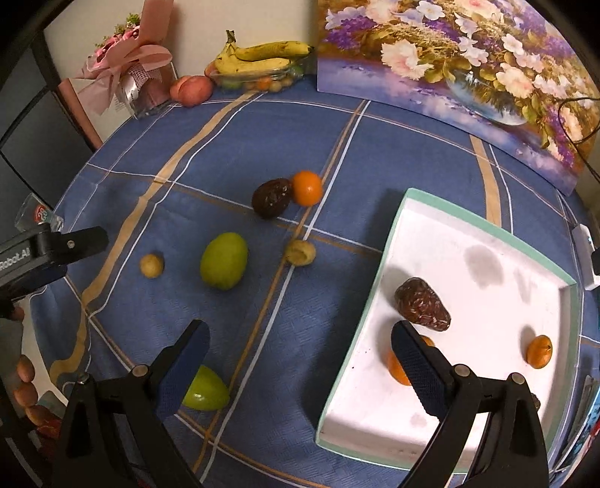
Scanning upward from the bottom edge of the image, which of the small orange near [307, 185] or the green oval fruit near [224, 261] do you hit first?
[A] the green oval fruit
[B] the small orange
A
If someone meant to list the small tan fruit near [150, 265] and the small orange near [307, 185] from left to right but mistakenly went right to left, which would they name first, the small tan fruit near [150, 265] or the small orange near [307, 185]?
[A] the small orange
[B] the small tan fruit
A
On a mirror-reversed display of this view, which side of the small orange near [307, 185] would the small tan fruit near [150, 265] show up on, left or right?
[A] right
[B] left
A
After rotating the image 180 degrees, would the small tan fruit near [150, 265] be shown lower than the small orange near [307, 185]?
[A] no
[B] yes
A
